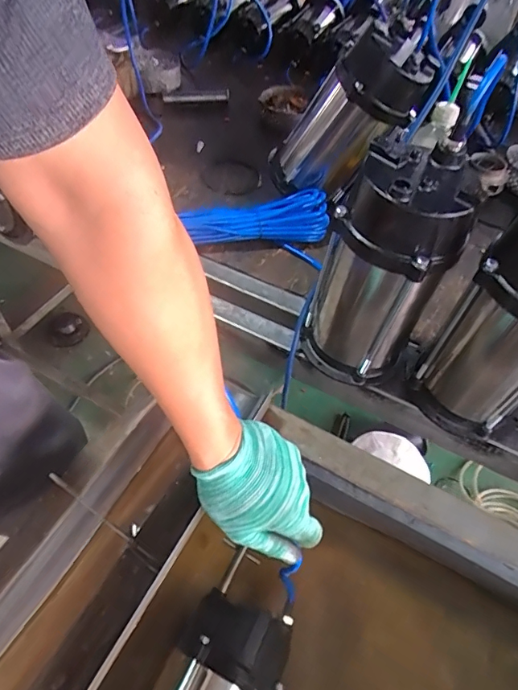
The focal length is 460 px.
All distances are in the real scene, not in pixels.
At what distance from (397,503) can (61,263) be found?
39.6cm

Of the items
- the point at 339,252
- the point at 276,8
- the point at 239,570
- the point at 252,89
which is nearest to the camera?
the point at 339,252

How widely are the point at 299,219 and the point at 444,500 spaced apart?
1.492ft

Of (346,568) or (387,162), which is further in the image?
(346,568)

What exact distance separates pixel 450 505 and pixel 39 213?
1.479 ft

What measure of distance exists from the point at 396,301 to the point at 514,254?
0.109 meters

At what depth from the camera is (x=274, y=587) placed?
0.553 m

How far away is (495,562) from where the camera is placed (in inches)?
17.97

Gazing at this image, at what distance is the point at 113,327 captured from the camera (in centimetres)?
32.0

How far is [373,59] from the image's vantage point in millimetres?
573

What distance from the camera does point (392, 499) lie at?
1.578 ft

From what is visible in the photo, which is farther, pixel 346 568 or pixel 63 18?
pixel 346 568

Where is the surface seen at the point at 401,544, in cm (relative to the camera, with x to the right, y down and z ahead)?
(16.9, 23.6, 54.0)

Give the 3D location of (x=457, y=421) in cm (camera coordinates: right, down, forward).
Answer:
(22.8, 8.8, 52.4)

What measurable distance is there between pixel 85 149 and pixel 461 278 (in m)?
0.595

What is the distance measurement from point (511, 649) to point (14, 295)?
1.324 metres

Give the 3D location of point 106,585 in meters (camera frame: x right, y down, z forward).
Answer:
(-0.139, 0.219, 0.415)

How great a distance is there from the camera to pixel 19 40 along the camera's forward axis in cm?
20.2

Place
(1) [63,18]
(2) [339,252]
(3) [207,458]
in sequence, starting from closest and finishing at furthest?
(1) [63,18] → (3) [207,458] → (2) [339,252]

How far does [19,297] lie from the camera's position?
1.278 metres

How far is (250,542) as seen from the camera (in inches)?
16.14

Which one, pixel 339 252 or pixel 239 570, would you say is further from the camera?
pixel 239 570

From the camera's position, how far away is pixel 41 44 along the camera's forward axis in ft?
0.688
